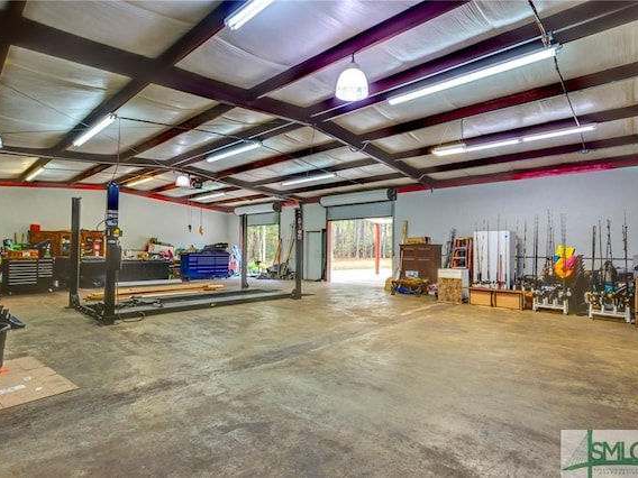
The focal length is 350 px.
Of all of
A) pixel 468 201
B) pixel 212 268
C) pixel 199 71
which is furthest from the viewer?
pixel 212 268

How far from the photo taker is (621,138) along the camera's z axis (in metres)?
6.08

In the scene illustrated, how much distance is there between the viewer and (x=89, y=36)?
3.55 m

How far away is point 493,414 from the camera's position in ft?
8.25

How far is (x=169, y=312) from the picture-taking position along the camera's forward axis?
6.12m

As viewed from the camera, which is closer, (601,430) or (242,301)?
(601,430)

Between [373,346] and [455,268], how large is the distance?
15.6 ft

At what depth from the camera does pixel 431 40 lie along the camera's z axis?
144 inches

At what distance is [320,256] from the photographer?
42.5ft

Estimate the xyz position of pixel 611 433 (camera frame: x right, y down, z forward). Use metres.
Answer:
(1.91, 1.27, 2.27)

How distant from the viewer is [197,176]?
1036 centimetres

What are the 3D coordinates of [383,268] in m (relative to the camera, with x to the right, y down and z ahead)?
(3.65, 1.69, 19.60)

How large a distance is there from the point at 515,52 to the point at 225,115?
165 inches

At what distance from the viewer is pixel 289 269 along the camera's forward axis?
1347 centimetres

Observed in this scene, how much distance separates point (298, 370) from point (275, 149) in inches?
217

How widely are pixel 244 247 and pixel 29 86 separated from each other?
5803mm

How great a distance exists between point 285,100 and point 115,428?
448 cm

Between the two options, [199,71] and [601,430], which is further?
[199,71]

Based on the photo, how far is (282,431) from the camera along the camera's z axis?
7.38 ft

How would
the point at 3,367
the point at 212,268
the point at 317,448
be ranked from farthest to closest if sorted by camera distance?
the point at 212,268 > the point at 3,367 > the point at 317,448

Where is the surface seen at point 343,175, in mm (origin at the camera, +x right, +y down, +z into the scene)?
(675, -1778, 9708)

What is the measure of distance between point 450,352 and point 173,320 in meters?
4.20
